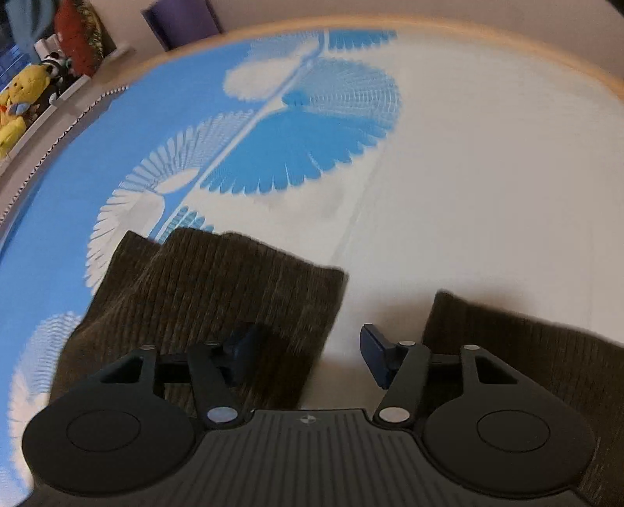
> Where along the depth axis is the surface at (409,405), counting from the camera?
Approx. 6 cm
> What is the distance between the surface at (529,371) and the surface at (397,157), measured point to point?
Approx. 17 cm
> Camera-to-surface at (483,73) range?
Approx. 24 cm
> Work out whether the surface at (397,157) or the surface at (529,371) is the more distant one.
The surface at (397,157)
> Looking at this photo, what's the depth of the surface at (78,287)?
Approx. 23 cm
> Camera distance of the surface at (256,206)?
Approx. 21 cm
